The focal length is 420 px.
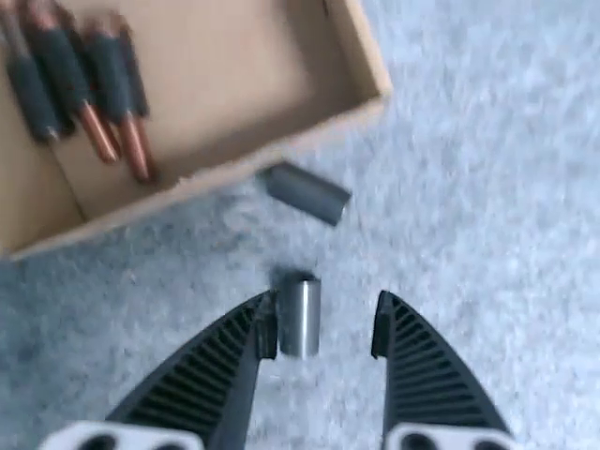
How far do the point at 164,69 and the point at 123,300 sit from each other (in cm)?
11.0

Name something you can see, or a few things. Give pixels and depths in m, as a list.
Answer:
- sleeve (301,318): 0.185 m

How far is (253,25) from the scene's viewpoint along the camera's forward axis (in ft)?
0.61

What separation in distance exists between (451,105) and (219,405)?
15.4 cm

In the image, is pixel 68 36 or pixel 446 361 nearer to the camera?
pixel 446 361

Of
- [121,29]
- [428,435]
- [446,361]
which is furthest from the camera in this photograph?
[121,29]

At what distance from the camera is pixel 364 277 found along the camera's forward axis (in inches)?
7.58

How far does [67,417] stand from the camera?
21.1 centimetres

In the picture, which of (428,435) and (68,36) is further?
(68,36)

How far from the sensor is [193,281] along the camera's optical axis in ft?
0.66

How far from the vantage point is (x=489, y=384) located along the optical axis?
19.2 centimetres

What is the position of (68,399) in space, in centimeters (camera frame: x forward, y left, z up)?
(21.0, 12.1, -8.7)

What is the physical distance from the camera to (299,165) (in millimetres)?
191

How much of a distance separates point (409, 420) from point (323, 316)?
0.382 ft

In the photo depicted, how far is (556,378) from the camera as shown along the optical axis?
188 mm

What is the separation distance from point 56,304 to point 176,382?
0.15 m

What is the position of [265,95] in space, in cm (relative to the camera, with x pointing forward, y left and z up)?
(18.8, 2.1, 5.8)

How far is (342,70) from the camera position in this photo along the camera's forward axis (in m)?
0.18
